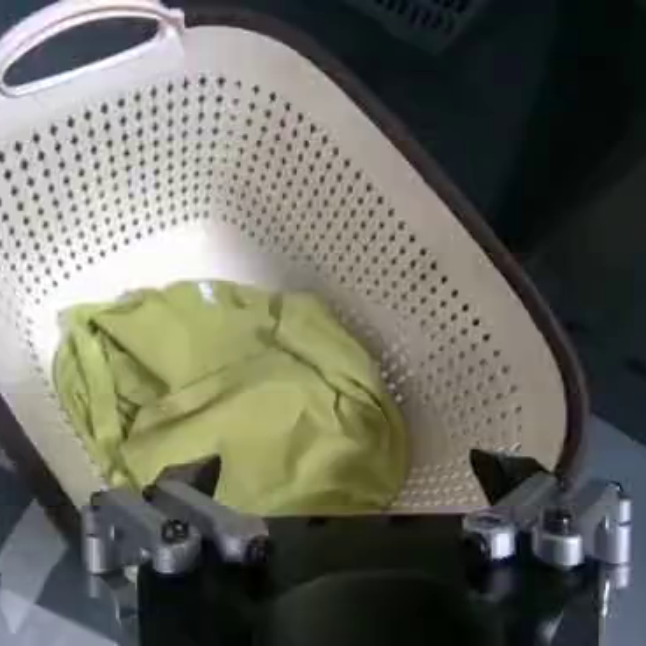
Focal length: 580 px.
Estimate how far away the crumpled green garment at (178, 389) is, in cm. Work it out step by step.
Physical size ≈ 28.6 cm
Endpoints: (54, 373), (402, 420)
Size in pixels = sqrt((402 - 54)^2 + (420 - 373)^2) = 351 px
Distance from the camera = focal length * physical size / size in pixels = 580 * 28.6 / 351 = 47.3 cm
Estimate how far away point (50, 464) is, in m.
0.296
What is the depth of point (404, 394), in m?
0.497
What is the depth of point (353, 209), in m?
0.457
